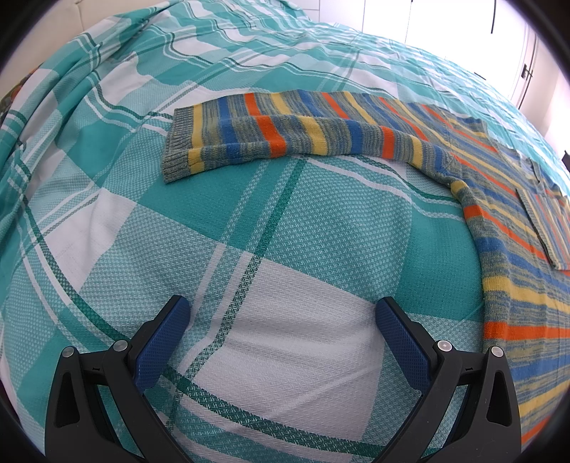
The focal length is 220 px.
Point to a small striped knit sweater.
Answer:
(506, 221)

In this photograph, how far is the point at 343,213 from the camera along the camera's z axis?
11.5cm

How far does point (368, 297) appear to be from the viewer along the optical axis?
0.295ft

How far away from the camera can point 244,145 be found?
13.6cm

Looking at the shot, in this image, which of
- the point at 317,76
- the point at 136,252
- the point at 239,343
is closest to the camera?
the point at 239,343

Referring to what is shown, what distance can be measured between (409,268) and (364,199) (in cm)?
4.8

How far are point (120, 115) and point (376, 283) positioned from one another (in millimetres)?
300

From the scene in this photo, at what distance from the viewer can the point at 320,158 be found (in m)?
0.139

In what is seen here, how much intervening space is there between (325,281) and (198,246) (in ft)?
0.205

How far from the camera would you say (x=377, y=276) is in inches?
3.73

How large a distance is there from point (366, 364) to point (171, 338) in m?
0.079

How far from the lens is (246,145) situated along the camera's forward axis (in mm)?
136

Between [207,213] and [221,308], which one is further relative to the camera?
[207,213]

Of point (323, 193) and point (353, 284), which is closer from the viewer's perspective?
point (353, 284)

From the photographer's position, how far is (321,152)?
0.139m

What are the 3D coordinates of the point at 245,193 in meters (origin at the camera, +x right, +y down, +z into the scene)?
(-0.021, -0.024, 0.123)

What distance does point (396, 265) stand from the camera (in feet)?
0.321

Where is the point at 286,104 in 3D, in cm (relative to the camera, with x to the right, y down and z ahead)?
(0.5, -12.3, 17.9)
